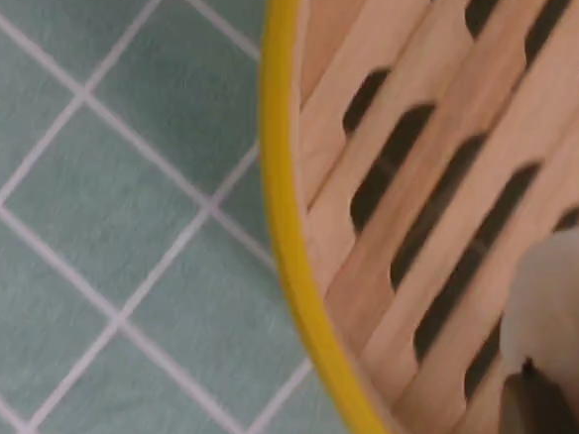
Which is at a greater distance from the camera, the surface at (x=86, y=415) or the surface at (x=493, y=133)?
surface at (x=86, y=415)
Need to know the nearer one: the surface at (x=236, y=419) or the surface at (x=523, y=217).
surface at (x=523, y=217)
What depth would a depth sensor at the camera report for the surface at (x=243, y=5) (cm)? Leave out the unit.
25.9
What's the depth to the surface at (x=407, y=12) (cm)? Leave out the unit.
22.4
